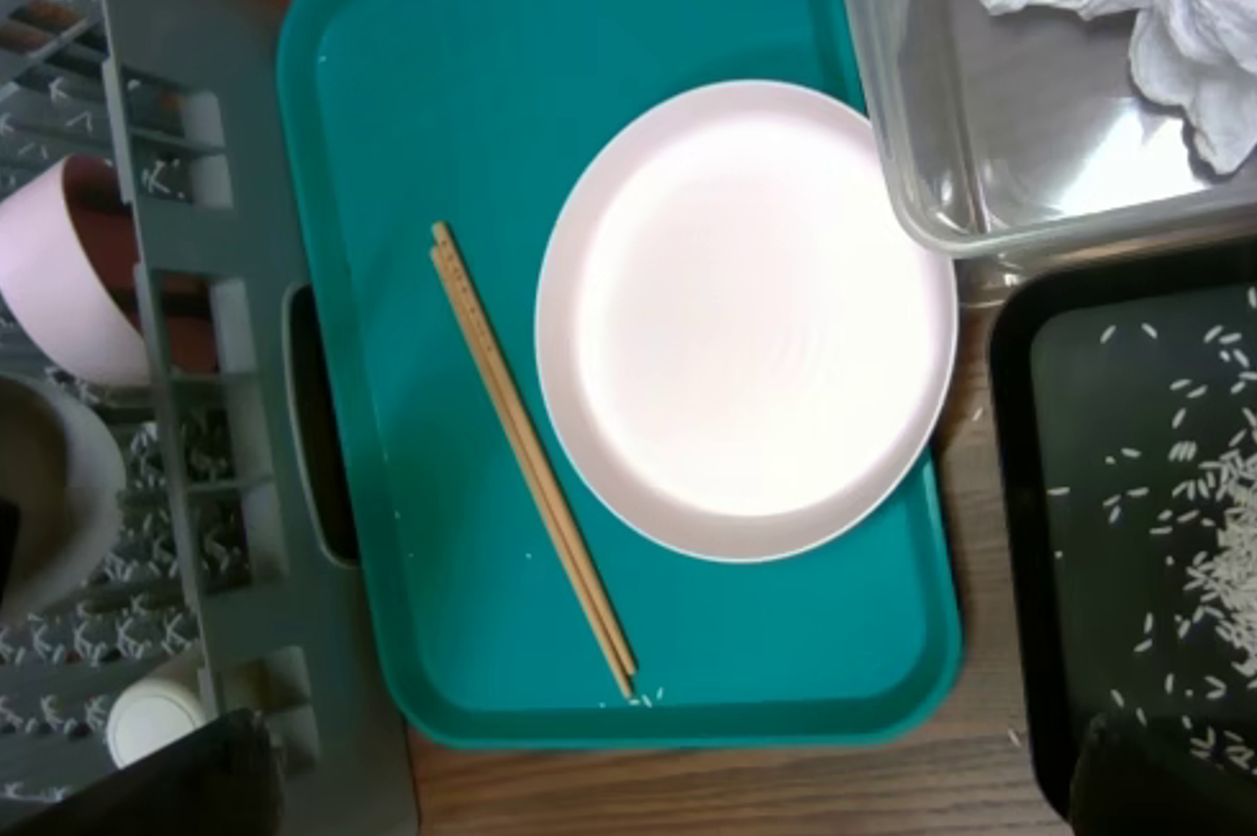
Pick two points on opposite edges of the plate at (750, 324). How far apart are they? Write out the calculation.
Real span ≈ 18.9 cm
Opposite edges: (624, 128), (853, 523)
Span in pixels = √((853 - 624)² + (523 - 128)²) = 457 px
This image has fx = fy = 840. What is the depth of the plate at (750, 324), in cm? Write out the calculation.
Depth = focal length × real span / span in pixels = 840 × 18.9 / 457 = 34.7 cm
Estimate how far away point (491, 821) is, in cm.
44.1
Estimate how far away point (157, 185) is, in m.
0.39
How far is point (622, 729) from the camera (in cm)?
38.7
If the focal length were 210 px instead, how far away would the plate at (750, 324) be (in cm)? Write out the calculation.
Depth = focal length × real span / span in pixels = 210 × 18.9 / 457 = 8.7 cm
